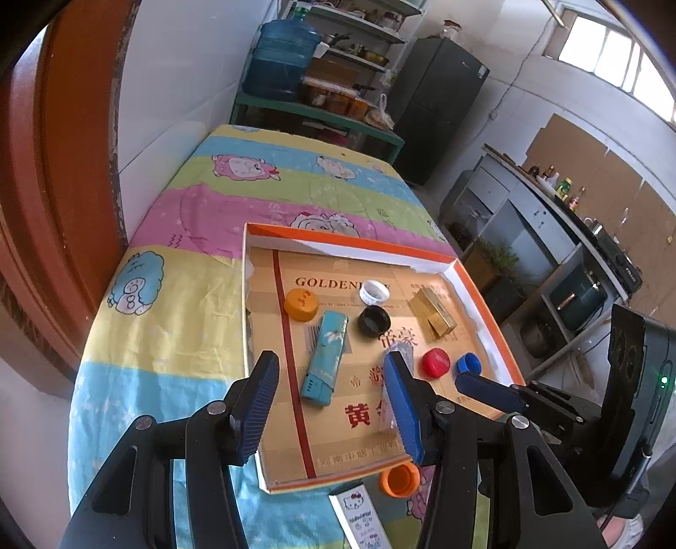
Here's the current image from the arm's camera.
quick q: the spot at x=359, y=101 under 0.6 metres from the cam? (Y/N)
N.
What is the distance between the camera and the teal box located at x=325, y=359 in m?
Depth: 0.194 metres.
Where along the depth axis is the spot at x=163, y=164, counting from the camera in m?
Somewhere near 0.266 metres.
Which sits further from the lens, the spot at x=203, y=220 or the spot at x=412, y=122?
The spot at x=412, y=122 is further.
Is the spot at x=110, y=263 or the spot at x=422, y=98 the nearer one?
Pretty sure it's the spot at x=110, y=263.
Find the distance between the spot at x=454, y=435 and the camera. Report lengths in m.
About 0.060 metres from the camera.
